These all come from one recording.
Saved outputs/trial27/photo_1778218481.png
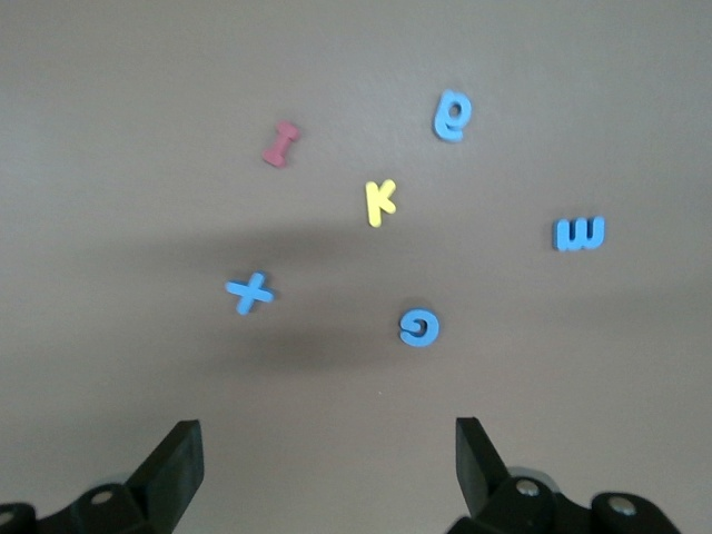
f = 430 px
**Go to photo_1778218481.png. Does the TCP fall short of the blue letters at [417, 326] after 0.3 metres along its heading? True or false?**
False

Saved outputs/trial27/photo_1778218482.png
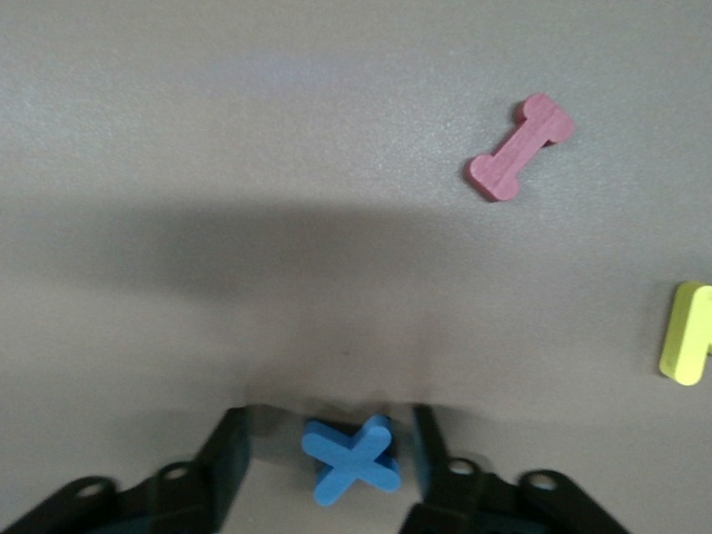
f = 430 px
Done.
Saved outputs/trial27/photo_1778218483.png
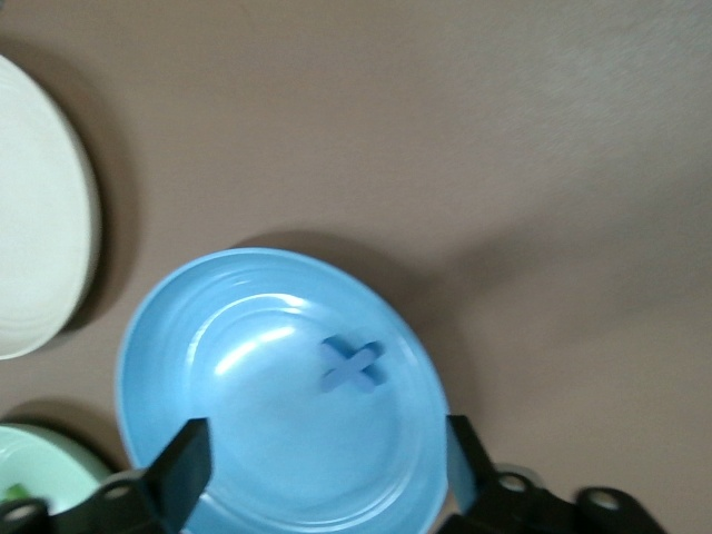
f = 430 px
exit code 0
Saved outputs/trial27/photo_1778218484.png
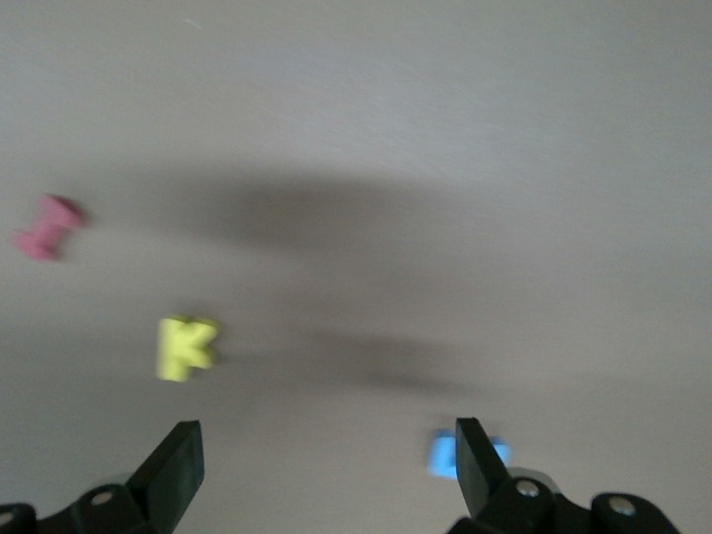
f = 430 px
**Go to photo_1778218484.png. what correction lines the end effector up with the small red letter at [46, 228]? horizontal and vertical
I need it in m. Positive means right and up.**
[-0.142, 0.074]

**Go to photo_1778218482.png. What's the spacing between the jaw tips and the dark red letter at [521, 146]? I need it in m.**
0.119

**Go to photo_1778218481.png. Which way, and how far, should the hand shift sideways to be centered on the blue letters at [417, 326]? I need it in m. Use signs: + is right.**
0.061

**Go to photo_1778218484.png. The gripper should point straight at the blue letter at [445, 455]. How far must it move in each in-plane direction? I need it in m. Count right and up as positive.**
[0.058, -0.048]

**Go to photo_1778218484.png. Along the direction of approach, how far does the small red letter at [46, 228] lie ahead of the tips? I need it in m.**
0.057

